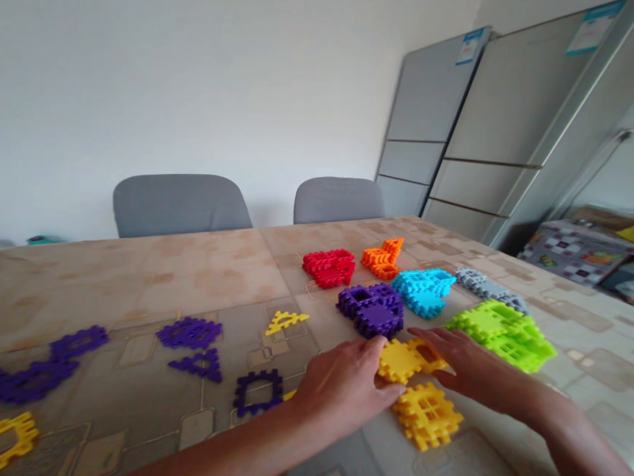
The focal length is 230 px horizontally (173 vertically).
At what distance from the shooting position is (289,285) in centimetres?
47.4

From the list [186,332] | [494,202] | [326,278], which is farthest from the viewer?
[494,202]

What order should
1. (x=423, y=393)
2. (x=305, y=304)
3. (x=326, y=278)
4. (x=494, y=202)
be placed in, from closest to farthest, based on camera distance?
1. (x=423, y=393)
2. (x=305, y=304)
3. (x=326, y=278)
4. (x=494, y=202)

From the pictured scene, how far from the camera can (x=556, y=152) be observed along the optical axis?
0.978 m

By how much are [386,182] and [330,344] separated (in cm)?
184.3

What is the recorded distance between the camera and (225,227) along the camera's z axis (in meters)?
0.939

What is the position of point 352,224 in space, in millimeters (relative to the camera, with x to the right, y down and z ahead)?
(132, -65, 828)

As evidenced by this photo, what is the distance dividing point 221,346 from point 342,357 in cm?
18.5

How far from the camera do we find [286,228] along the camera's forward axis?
0.775 meters

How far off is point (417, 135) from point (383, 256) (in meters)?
1.462

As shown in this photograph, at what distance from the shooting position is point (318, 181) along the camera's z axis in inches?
37.56

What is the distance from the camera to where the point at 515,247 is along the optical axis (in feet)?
5.475

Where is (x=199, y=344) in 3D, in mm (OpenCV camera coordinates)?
(-164, 198, 334)

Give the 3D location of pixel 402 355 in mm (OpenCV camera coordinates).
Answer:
(111, 200, 288)

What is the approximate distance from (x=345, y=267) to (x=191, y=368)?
0.329 meters

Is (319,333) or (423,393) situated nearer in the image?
(423,393)

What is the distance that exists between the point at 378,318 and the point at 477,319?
0.471 feet

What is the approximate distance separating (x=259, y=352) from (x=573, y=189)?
190.3 cm

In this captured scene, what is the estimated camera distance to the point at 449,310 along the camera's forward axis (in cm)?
41.1

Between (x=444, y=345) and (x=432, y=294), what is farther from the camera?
(x=432, y=294)

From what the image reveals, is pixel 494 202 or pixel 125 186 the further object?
pixel 494 202

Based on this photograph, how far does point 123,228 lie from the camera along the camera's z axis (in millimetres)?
867

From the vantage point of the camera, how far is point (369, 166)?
197.1cm
